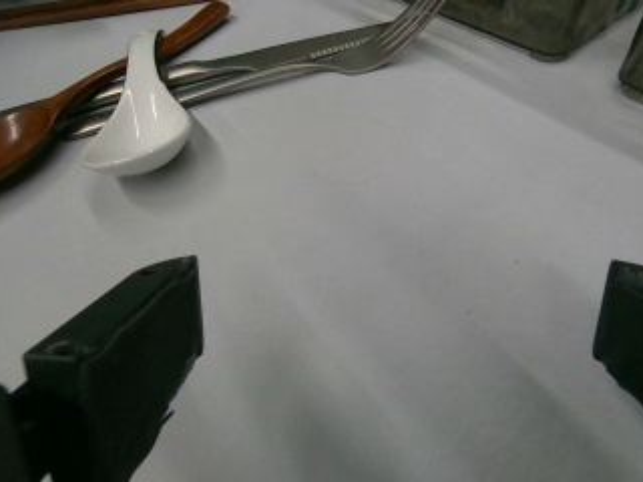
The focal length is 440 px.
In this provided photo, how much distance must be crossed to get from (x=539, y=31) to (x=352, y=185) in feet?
0.372

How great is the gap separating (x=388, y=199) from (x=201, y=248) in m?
0.068

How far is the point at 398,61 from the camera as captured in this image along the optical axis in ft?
0.686

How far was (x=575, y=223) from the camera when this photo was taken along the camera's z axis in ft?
0.445

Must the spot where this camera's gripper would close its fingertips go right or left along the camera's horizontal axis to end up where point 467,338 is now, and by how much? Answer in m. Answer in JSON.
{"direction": "right", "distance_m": 0.024}

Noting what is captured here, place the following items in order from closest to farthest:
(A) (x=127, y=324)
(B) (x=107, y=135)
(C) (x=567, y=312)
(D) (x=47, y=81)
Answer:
(A) (x=127, y=324) < (C) (x=567, y=312) < (B) (x=107, y=135) < (D) (x=47, y=81)

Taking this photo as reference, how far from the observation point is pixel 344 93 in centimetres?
20.0

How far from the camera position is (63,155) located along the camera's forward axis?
0.205 metres

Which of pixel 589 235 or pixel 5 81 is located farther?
pixel 5 81

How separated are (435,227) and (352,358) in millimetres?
53

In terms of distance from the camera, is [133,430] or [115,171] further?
[115,171]

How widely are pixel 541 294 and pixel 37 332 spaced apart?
0.157 metres

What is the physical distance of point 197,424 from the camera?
0.386 ft

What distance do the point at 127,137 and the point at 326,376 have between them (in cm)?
13.1

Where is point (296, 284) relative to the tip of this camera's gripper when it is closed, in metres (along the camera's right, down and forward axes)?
(-0.025, 0.007, 0.029)

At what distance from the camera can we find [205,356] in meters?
0.130

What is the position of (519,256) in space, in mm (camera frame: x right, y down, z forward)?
(62, 5, 132)

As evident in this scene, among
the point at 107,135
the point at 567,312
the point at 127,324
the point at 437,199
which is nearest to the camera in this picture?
the point at 127,324

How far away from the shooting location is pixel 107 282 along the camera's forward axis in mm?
153

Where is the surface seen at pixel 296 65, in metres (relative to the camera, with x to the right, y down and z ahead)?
(-0.012, -0.085, 0.213)

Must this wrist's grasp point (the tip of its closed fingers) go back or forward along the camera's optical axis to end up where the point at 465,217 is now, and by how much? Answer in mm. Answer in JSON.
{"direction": "forward", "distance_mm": 33}

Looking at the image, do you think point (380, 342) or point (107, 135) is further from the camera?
point (107, 135)

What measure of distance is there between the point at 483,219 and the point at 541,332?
4.3 cm

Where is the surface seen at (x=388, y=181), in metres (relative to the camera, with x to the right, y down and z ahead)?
(0.025, -0.022, 0.161)

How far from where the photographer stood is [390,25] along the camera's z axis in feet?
0.724

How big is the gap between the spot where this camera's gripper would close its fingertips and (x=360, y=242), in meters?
0.035

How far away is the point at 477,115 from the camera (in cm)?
17.6
